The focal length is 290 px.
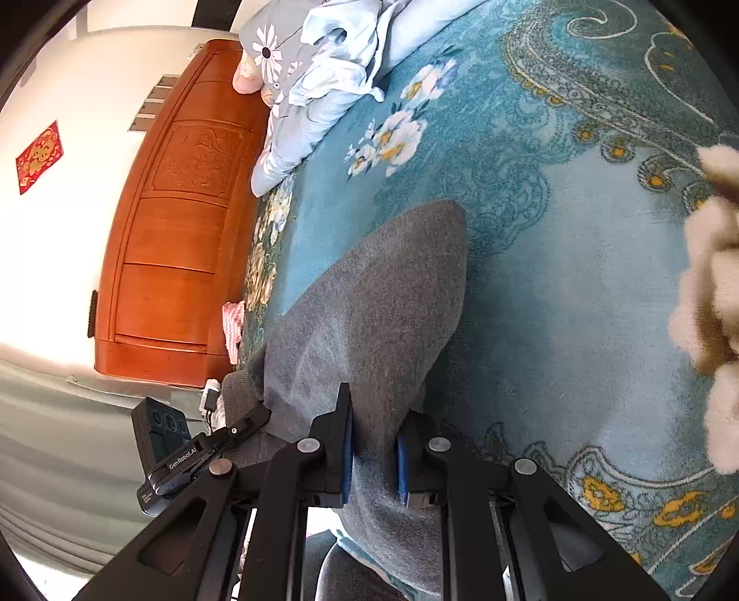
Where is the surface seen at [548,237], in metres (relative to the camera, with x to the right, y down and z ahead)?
(0.102, -0.045, 0.132)

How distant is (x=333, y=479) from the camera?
6.8cm

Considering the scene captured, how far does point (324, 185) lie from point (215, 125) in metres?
0.925

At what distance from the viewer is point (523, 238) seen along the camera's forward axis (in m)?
0.147

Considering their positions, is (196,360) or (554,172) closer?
(554,172)

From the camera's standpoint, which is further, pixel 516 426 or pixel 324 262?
pixel 324 262

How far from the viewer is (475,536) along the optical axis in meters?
0.044

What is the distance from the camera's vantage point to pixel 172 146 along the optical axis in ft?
2.623

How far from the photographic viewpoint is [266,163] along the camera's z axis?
639 millimetres

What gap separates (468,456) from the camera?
0.233 ft

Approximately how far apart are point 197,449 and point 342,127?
1.711 ft

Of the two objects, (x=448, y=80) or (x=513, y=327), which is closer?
(x=513, y=327)

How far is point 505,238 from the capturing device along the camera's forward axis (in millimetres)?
159

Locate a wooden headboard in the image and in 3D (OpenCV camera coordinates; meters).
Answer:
[175, 241], at (-0.710, -0.285, 0.844)

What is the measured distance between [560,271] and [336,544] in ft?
1.238

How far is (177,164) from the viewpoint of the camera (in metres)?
0.818

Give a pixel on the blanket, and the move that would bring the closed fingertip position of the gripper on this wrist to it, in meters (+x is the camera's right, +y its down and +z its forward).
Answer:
(577, 277), offset (0.107, -0.058, -0.012)

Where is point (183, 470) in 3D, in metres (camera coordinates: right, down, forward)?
(-0.154, 0.127, 0.174)

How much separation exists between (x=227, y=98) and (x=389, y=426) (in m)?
1.444
